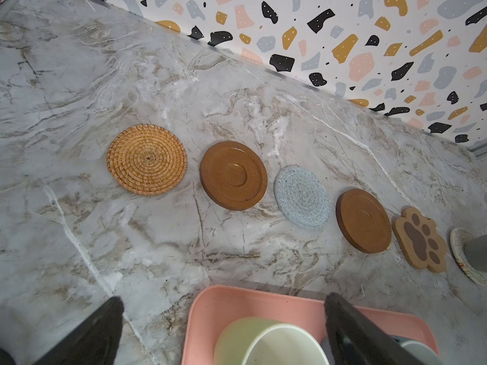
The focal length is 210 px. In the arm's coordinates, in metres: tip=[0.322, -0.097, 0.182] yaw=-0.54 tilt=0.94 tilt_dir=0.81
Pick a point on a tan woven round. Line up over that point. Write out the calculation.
Tan woven round: pixel (147, 157)
Going straight down, the gripper lands at: (177, 302)
Error right in the image ≈ -0.058 m
Error up in the image ≈ 0.174 m
Image right, in the arm's axes = (cos(yaw), sin(yaw)) = (cos(-0.54), sin(-0.54)) = (0.858, -0.514)
Image up, in the arm's axes = (-sin(yaw), cos(yaw)) = (0.514, 0.858)
Move = error right * image right + error up * image up = -0.058 * (0.858, -0.514) + 0.174 * (0.514, 0.858) = (0.040, 0.179) m
Target = tip + move = (0.322, -0.097) + (0.040, 0.179) = (0.362, 0.082) m
Length of the move = sqrt(0.040^2 + 0.179^2) = 0.183 m
Lined up before moving (within 0.02 m)? 0.183 >= 0.02, so no
